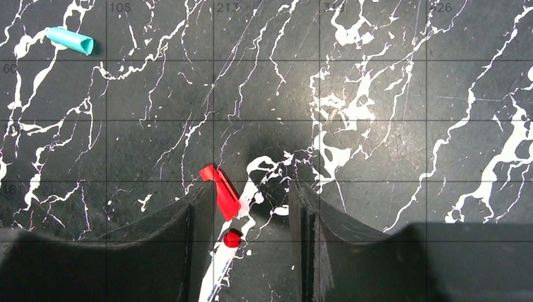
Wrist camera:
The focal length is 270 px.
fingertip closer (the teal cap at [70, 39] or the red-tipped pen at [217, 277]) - the red-tipped pen
